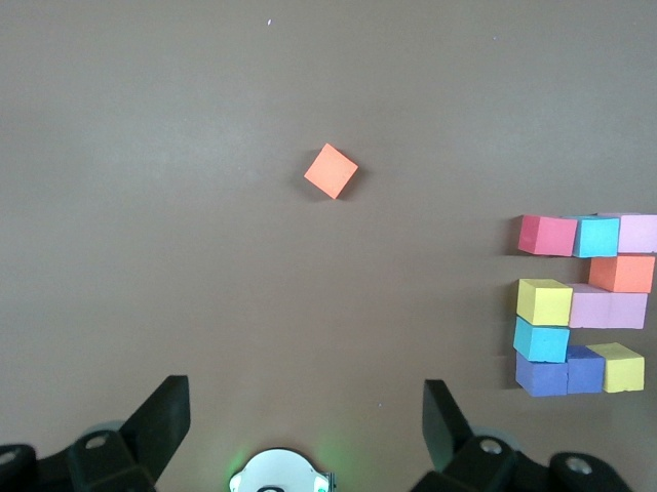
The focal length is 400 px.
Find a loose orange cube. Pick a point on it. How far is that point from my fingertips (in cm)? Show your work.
Where the fingertips would meet: pixel (306, 400), depth ~ 16.4 cm
Loose orange cube: pixel (332, 170), depth ~ 61.0 cm
Forward = object depth - fingertip depth = 61.0 - 16.4 = 44.6 cm
Right of the fingertips ~ 1.1 cm
Down from the fingertips ~ -18.5 cm
Distance = sqrt(forward**2 + right**2 + down**2) = sqrt(44.6**2 + 1.1**2 + (-18.5)**2) = 48.3 cm
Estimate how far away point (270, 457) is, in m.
0.737
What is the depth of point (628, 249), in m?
0.618
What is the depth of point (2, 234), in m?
0.692
